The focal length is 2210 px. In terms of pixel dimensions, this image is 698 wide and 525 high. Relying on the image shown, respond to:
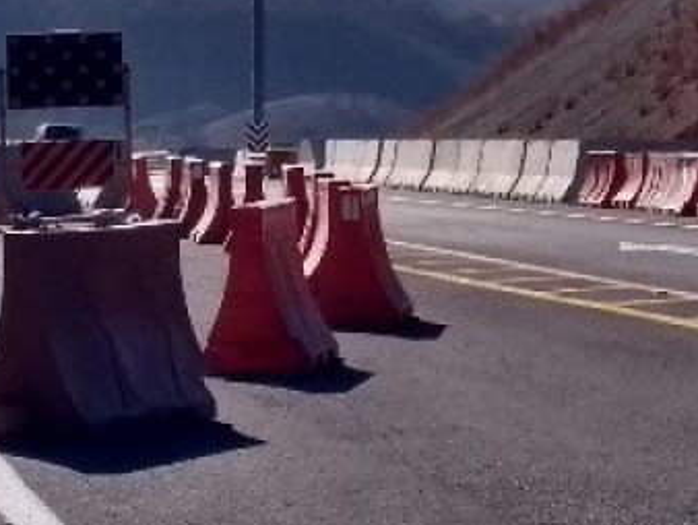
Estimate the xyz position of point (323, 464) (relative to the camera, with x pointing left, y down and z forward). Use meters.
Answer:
(0.11, 0.89, 9.85)

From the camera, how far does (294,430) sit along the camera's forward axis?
10.9 meters

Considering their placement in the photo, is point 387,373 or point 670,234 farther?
point 670,234

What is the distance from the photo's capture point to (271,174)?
2794cm

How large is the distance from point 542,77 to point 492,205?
29.2m

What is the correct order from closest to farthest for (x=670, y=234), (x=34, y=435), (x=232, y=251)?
1. (x=34, y=435)
2. (x=232, y=251)
3. (x=670, y=234)

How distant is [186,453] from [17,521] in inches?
67.9

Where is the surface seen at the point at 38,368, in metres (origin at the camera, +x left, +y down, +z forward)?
(1.49, 0.51, 10.86)

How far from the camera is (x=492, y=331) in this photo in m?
15.3

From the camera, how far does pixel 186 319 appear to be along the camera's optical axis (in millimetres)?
11663

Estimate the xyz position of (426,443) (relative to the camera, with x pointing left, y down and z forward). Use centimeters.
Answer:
(-36, 84, 1034)

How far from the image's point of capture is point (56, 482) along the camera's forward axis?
9661 mm

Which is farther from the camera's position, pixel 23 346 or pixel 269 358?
pixel 269 358

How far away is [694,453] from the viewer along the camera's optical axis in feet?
32.1

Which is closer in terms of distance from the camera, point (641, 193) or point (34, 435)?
point (34, 435)

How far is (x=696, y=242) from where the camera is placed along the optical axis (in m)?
25.6

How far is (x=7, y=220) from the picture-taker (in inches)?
1222

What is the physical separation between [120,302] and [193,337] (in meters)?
0.48

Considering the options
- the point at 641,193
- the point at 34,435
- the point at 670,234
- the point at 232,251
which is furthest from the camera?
the point at 641,193

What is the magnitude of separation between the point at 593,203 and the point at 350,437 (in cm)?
2802

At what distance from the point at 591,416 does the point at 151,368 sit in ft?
7.31

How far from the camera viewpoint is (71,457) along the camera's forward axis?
10368 millimetres

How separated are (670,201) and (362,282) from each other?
761 inches
